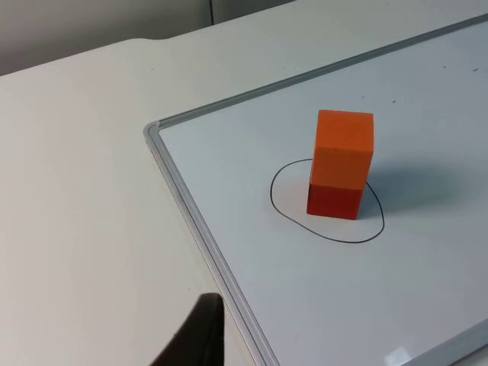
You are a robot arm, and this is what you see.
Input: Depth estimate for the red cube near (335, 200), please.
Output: About 45.1 cm
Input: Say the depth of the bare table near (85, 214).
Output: About 50.1 cm
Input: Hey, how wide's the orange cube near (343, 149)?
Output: About 4.9 cm
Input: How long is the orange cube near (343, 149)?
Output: About 10.8 cm
